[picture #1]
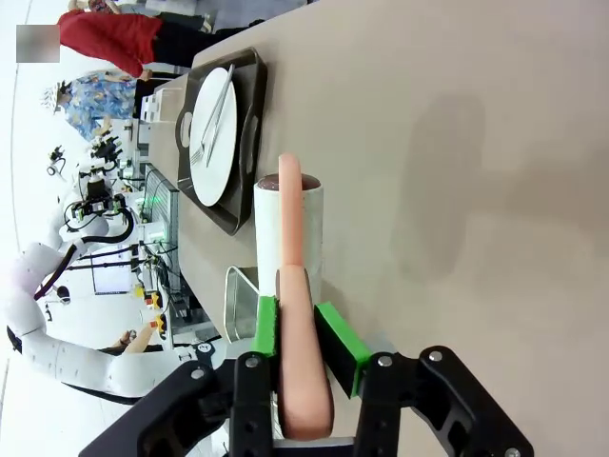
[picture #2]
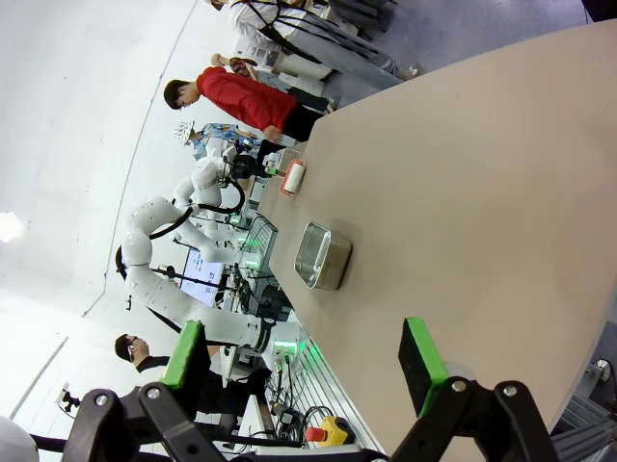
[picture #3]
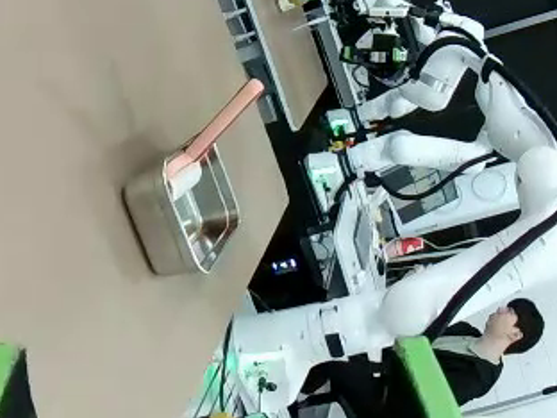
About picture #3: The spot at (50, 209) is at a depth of 20.3 inches.
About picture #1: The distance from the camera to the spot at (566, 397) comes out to 6.5 inches.
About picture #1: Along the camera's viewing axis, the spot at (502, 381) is 8.2 inches out.
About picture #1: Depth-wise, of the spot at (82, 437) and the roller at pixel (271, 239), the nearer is the roller at pixel (271, 239).
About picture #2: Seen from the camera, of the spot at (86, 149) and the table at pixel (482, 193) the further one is the spot at (86, 149).
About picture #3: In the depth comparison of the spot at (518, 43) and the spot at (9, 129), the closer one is the spot at (9, 129).
